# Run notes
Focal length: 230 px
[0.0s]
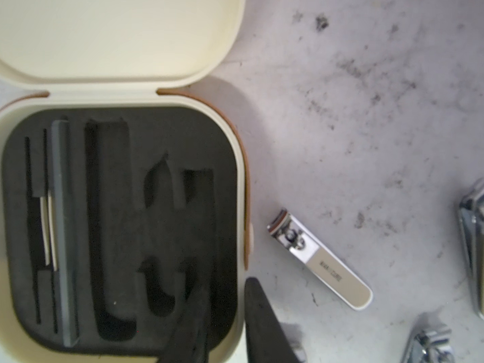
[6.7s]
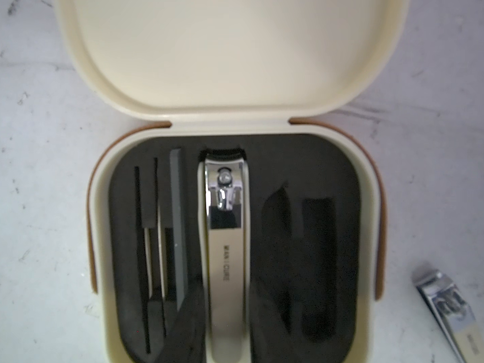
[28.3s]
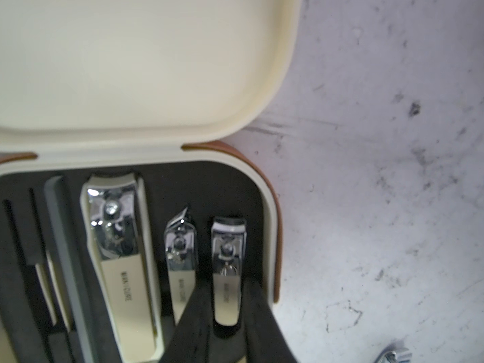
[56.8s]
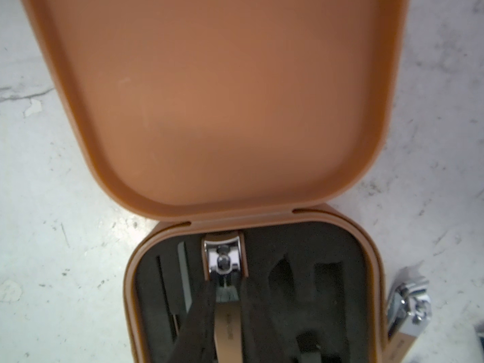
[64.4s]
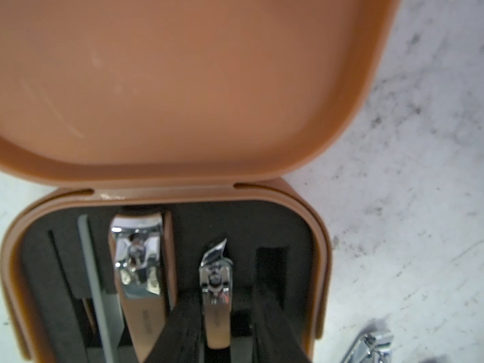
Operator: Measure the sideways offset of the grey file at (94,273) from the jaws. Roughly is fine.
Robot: 5 cm to the left
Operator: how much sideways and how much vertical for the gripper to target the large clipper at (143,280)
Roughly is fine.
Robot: 3 cm to the left; 2 cm up
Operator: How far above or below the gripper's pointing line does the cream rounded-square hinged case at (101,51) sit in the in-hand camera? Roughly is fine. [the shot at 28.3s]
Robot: 9 cm up
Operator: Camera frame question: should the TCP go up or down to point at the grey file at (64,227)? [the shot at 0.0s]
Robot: up
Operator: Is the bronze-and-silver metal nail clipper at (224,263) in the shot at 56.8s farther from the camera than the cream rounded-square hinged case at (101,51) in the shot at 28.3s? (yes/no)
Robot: yes
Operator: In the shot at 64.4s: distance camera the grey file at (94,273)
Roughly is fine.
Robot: 8 cm
